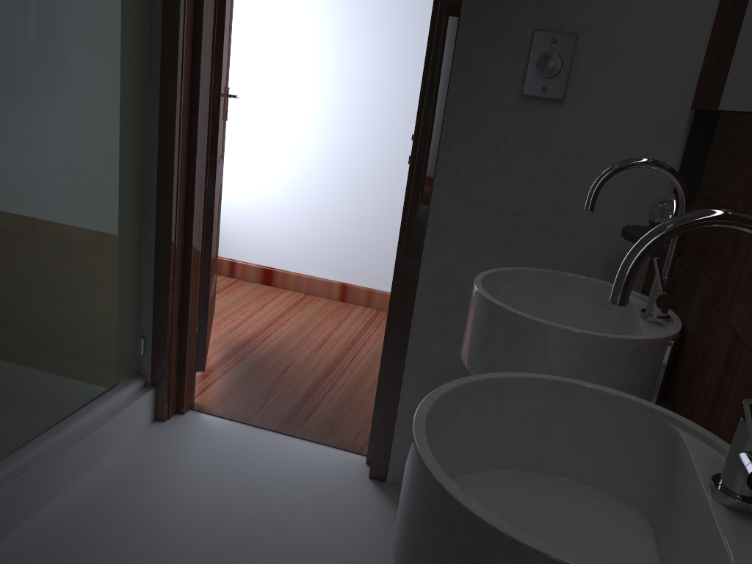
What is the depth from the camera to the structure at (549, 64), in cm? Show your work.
Edges: (557, 31), (544, 97)
Real size across the line of sight ~ 17.2 cm
Apparent size = sqrt((557 - 544)**2 + (97 - 31)**2) = 67 px
Focal length ~ 650 px
Depth = focal length * real size / apparent size = 650 * 17.2 / 67 = 166.9 cm
